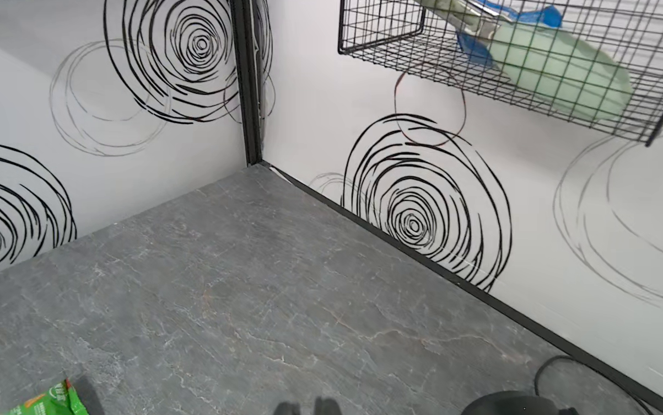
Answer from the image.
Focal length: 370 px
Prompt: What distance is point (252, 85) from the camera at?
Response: 810 millimetres.

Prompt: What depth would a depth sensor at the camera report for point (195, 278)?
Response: 546 millimetres.

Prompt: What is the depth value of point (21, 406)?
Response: 350 millimetres.

